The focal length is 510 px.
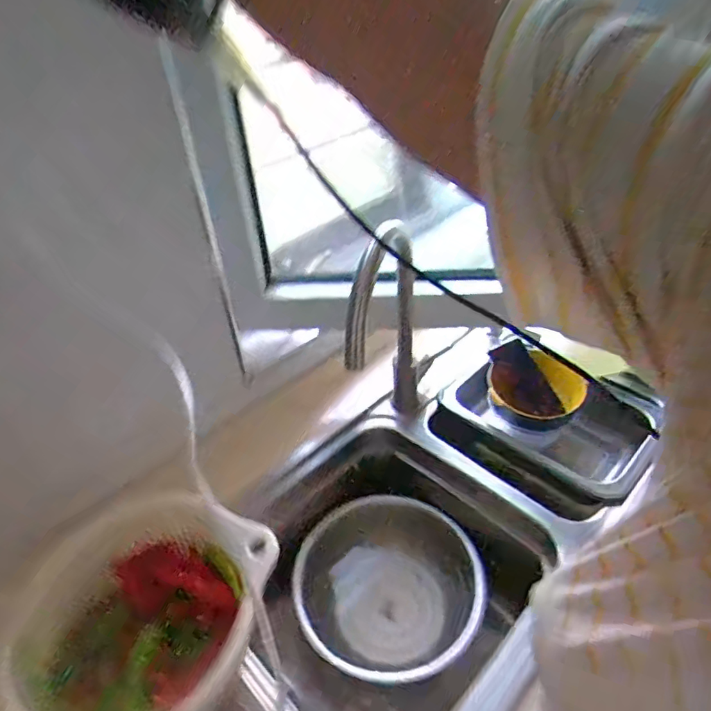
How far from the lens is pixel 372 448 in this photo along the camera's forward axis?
829 mm

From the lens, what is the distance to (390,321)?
0.793 metres

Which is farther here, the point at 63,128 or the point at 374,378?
the point at 374,378

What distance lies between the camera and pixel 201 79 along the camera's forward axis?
0.578 metres

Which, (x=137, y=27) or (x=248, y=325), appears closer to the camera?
(x=137, y=27)

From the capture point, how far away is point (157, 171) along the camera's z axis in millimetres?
608

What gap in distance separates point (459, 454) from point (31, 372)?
1.857 feet

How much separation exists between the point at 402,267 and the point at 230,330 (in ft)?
0.879

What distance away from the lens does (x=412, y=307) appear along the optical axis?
0.776 m

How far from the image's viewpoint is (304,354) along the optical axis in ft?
2.649

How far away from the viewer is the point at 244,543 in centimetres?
54.8

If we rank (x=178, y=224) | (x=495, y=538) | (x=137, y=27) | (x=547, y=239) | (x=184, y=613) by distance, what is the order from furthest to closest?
(x=495, y=538) > (x=178, y=224) > (x=184, y=613) > (x=137, y=27) > (x=547, y=239)

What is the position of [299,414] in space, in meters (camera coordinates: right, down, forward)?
(-0.090, 0.095, 0.831)

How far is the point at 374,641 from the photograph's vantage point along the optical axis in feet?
2.421

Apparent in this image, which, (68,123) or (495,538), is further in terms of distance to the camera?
(495,538)

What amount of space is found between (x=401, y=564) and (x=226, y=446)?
1.068ft

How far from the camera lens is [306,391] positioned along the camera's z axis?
828mm

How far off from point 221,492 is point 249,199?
43.6 cm

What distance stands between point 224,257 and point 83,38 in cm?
28.0

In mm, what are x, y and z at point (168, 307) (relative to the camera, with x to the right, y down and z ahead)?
(-264, -67, 724)

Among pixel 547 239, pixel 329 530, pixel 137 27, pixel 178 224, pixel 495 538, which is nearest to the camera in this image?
pixel 547 239

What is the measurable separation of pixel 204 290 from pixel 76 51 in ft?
1.000

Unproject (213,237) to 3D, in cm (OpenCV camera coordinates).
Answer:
(-18.7, -15.6, 67.7)
